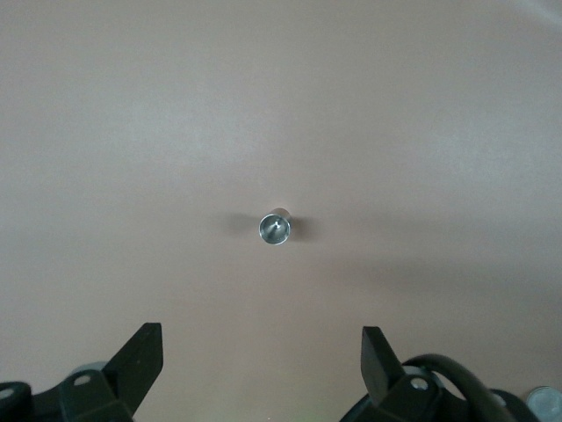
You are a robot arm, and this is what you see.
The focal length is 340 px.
distance camera the point at (x=397, y=353)
[a] 341mm
[b] 664mm
[b] 664mm
From this vantage point, how far off is the point at (x=368, y=180)?
[a] 624mm
[b] 306mm
[c] 150mm
[a] 624mm
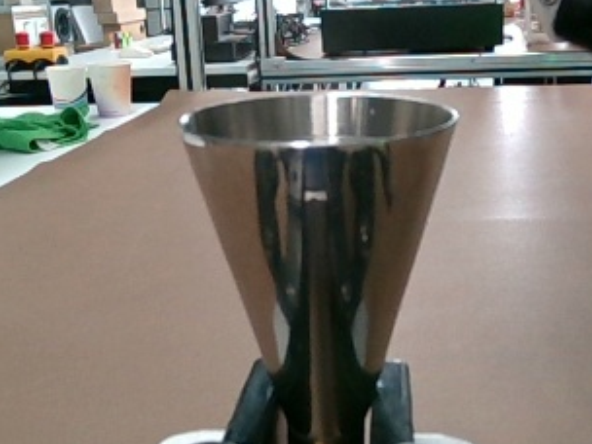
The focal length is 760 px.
distance camera the point at (x=374, y=372)
[a] 283mm
[b] 142mm
[b] 142mm
From this vantage point, how far off is the point at (x=520, y=197)?
[a] 666mm
[b] 344mm
[a] 666mm
